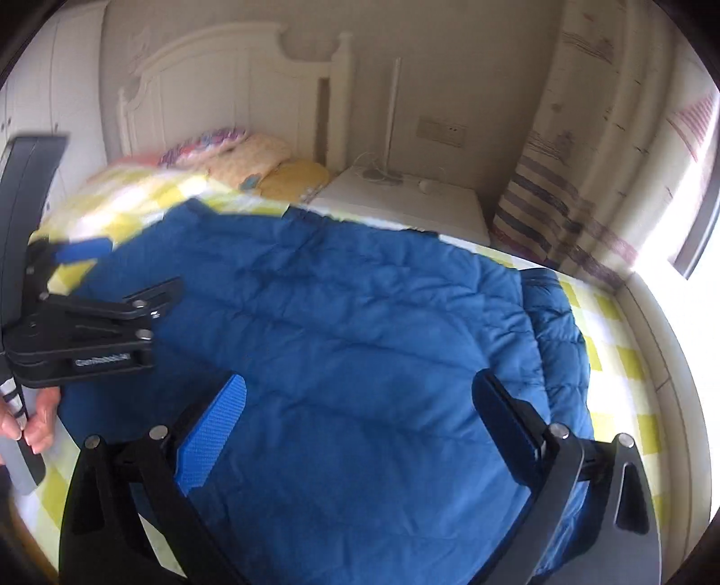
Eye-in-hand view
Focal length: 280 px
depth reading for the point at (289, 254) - 23.0 centimeters.
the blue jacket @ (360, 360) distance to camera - 15.2 centimeters.
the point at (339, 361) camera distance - 15.0 centimeters.
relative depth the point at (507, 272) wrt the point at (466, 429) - 11.9 centimeters.
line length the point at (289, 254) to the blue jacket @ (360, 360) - 12.2 centimeters.
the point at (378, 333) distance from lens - 16.8 centimeters.
